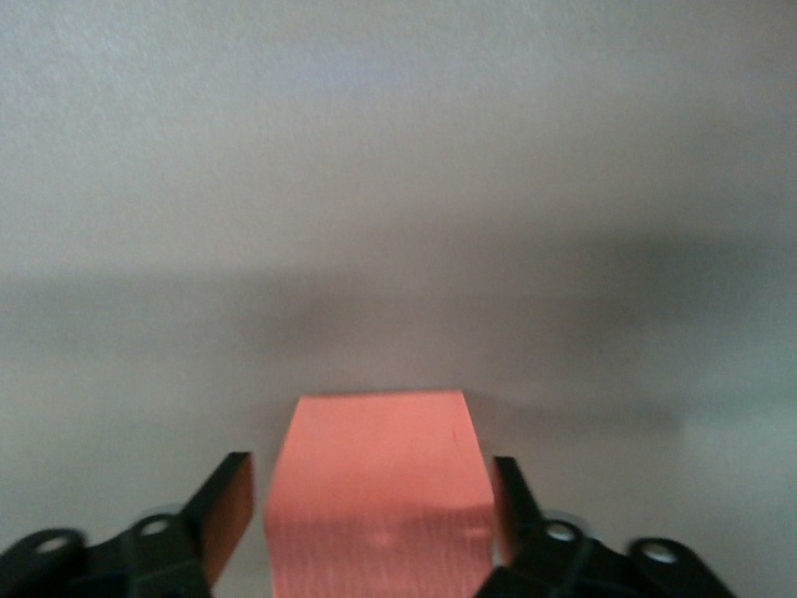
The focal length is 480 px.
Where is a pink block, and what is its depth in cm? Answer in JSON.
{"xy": [380, 503], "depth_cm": 12.5}
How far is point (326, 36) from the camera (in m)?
0.148
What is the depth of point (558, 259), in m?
0.170
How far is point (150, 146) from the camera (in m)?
0.155
